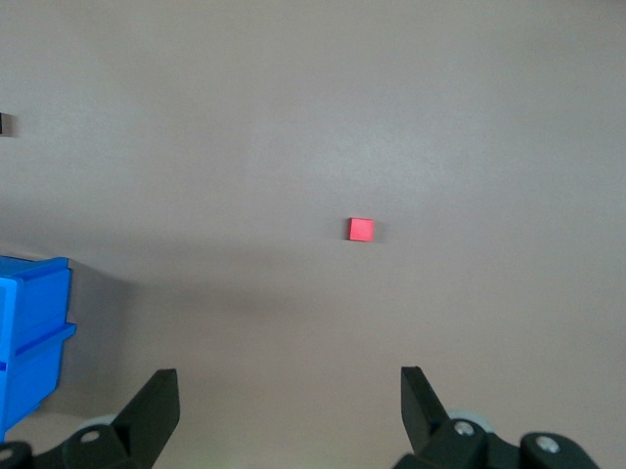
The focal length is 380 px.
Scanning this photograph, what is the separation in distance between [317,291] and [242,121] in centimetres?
31.4

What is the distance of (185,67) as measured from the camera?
61.6cm

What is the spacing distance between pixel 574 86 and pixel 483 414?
58.6 cm

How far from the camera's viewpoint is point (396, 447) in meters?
0.690

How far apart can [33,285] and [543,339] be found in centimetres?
83.5

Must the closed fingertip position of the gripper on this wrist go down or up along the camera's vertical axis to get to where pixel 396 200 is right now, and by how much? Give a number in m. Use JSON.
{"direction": "up", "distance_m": 0.119}

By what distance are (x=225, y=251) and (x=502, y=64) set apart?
1.815ft

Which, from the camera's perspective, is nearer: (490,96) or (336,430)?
(490,96)

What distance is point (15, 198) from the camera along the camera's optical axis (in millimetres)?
643

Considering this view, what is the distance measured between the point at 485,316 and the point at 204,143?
1.859 feet

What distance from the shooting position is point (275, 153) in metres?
0.631

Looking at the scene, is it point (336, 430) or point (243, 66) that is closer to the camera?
point (243, 66)

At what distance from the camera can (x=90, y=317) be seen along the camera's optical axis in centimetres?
66.7

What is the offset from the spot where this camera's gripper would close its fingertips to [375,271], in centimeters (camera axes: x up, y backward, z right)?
(-0.1, -48.9, 11.3)

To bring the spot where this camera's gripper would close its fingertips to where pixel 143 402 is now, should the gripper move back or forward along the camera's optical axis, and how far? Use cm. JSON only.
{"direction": "back", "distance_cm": 4.1}

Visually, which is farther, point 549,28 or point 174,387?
point 549,28

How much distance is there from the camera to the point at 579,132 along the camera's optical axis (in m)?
0.622

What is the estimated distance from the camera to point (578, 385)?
67.3cm

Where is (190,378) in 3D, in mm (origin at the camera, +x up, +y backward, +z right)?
(-257, -679, -226)

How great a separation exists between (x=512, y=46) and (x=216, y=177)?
0.529 m

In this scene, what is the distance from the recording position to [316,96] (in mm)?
620

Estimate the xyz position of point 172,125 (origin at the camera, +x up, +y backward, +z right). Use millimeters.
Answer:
(184, -628, -238)

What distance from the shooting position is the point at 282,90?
0.619 metres

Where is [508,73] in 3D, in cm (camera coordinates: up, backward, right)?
(26.5, -61.3, 31.5)

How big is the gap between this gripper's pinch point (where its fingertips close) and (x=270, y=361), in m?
0.539
